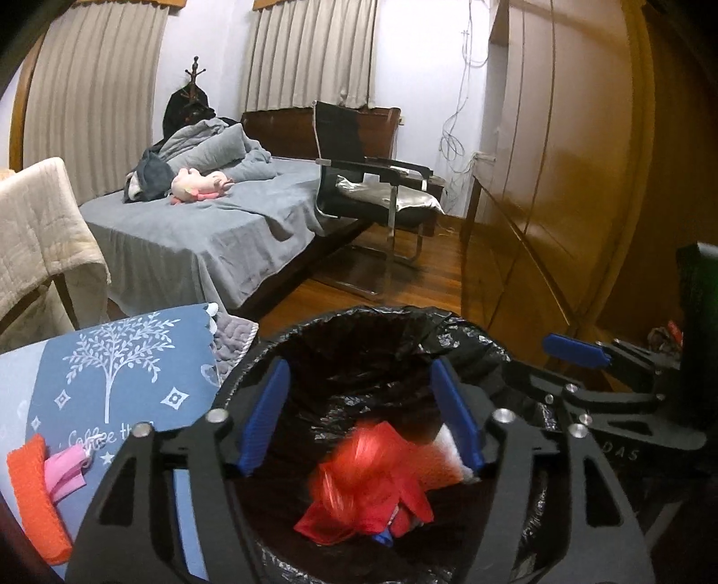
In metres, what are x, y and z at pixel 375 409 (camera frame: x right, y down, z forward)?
(0.020, 0.158, 0.361)

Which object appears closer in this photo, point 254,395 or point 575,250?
point 254,395

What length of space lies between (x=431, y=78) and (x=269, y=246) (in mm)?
2189

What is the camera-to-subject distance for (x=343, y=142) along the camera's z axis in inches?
50.83

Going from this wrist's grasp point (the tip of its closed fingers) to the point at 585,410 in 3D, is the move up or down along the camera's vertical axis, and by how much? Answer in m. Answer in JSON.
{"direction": "down", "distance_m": 0.019}

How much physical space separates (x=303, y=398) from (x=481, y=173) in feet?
5.790

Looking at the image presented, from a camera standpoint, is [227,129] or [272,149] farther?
[272,149]

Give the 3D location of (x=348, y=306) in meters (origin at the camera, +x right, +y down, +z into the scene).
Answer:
(-0.061, 0.053, 1.283)

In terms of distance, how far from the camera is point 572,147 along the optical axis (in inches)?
12.94

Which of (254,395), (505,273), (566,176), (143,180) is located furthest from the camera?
(143,180)

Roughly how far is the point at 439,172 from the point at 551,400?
2.526 metres

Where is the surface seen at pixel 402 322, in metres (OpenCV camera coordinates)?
(0.054, 0.036, 0.354)

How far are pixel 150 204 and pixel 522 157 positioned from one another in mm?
1590

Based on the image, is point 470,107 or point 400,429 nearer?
point 400,429

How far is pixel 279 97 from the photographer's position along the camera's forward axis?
7.357 ft

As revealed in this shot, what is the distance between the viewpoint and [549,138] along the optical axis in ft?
1.434

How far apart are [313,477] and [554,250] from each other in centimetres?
51.2

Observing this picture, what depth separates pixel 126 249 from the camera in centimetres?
82.9

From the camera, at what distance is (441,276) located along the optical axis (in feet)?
5.417

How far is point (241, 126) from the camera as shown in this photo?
4.287ft

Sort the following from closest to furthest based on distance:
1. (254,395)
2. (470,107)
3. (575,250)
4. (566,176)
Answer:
(254,395) < (575,250) < (566,176) < (470,107)

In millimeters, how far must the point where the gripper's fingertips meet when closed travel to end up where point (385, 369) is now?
254

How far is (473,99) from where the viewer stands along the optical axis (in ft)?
6.093

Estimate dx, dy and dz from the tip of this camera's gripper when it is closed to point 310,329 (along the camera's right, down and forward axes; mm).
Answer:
(-61, 6, 195)

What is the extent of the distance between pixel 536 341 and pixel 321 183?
1.134 meters

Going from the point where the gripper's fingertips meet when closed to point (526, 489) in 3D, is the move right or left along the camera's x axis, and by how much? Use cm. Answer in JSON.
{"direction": "right", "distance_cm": 4.0}

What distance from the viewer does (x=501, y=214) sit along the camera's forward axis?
0.866 metres
